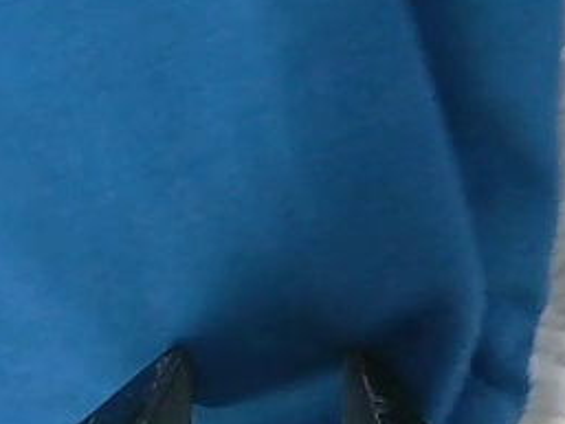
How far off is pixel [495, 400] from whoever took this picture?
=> 153 millimeters
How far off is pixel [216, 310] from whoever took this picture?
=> 151 millimeters
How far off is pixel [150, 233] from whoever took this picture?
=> 146 millimeters
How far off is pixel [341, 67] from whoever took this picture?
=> 120 millimeters
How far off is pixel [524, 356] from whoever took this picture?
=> 150 millimeters
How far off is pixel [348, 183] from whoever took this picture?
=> 128 millimeters
